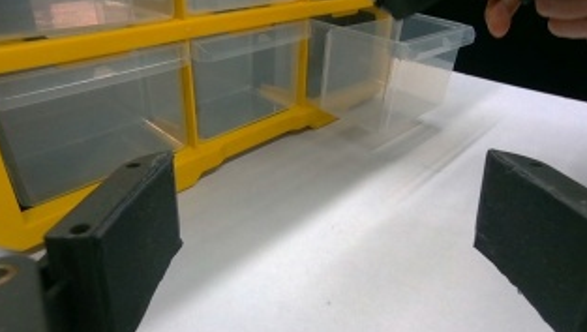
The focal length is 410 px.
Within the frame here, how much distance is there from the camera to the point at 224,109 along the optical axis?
0.32 metres

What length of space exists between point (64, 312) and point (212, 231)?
20.0 centimetres

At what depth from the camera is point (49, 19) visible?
208 millimetres

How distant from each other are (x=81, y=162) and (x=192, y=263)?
0.10m

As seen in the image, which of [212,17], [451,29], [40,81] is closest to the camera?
[40,81]

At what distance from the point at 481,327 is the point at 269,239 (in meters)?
0.13

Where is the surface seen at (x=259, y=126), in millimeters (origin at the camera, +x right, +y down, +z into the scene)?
(-29, -34, 348)

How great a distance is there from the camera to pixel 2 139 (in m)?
0.21

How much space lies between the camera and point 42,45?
0.665 feet

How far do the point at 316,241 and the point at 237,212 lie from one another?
59 millimetres

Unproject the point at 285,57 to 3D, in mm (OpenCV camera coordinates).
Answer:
(-6, -95, 351)

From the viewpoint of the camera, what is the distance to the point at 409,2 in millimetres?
229

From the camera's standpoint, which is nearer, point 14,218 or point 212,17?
point 14,218

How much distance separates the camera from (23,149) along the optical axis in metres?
0.23

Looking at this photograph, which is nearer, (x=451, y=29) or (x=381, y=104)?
(x=381, y=104)

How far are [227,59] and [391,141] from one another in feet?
0.57

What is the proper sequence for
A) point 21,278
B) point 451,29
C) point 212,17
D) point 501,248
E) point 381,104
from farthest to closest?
point 451,29 → point 381,104 → point 212,17 → point 501,248 → point 21,278

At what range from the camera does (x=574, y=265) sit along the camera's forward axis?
7.4cm

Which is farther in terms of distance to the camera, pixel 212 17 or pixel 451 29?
pixel 451 29

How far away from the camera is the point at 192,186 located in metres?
0.31

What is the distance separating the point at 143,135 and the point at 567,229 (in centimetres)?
25.6

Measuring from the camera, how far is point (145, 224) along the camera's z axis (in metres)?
0.08

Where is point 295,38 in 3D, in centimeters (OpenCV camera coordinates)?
(0.2, -10.4, 32.8)
